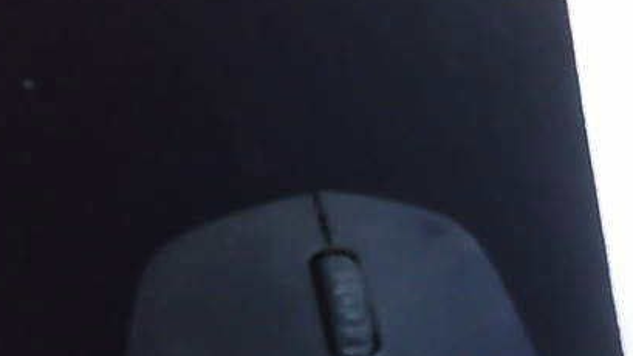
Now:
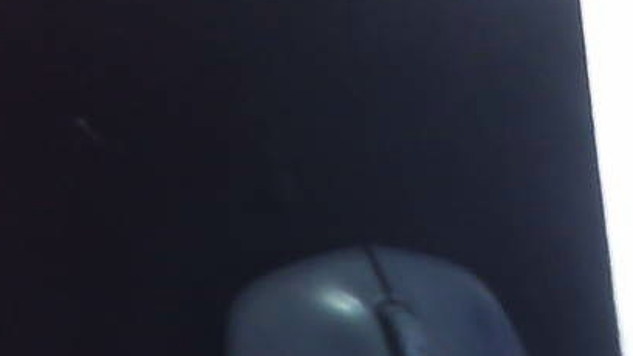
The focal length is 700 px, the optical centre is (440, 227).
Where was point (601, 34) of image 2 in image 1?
[589, 14]
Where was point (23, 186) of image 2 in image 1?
out of view
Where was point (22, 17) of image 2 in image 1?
out of view
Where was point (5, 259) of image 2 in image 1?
out of view
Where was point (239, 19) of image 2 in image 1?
out of view
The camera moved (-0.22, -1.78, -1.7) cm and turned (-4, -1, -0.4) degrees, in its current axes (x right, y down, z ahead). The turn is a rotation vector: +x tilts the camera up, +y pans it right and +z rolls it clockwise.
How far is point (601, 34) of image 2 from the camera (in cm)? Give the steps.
Same point in image 1: (589, 14)
Lens distortion: small
Without the rotation = (589, 14) rotated by (4, 1, 0.4) degrees = (607, -40)
Shift in y = -40 - 34 = -74 px
Pixels from centre = -40 - 227 = -267 px
Depth = (focal length * move down - pixels from centre * move ahead) / shift = (700 * (-1.78) - (-267) * (-1.7)) / (-74) = (-1246 - 453.9) / (-74) = -1699.9 / (-74) = 23.0 cm
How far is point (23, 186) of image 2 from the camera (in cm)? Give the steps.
Same point in image 1: out of view, so can't triangulate
Depth by eye: about 13.2 cm
